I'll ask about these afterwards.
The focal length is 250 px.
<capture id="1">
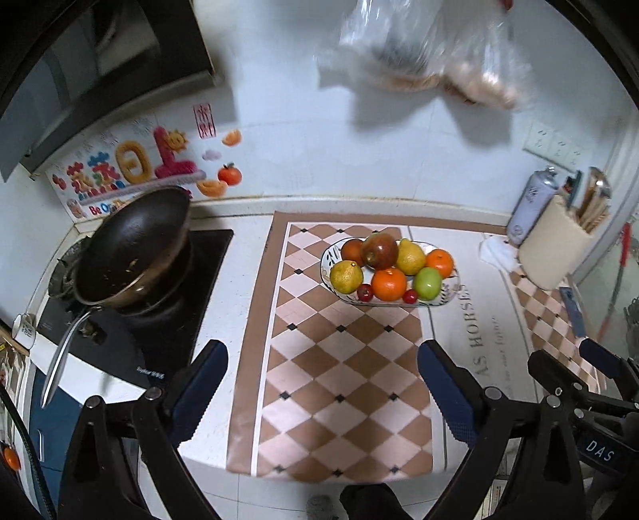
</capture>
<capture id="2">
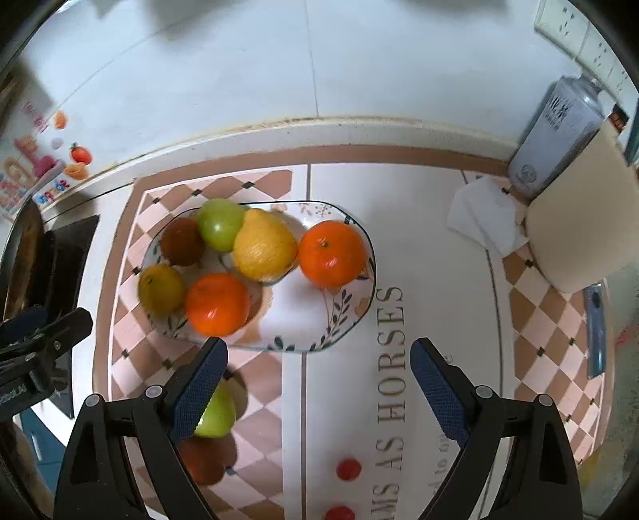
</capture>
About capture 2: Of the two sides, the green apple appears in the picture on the left.
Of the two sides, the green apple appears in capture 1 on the right.
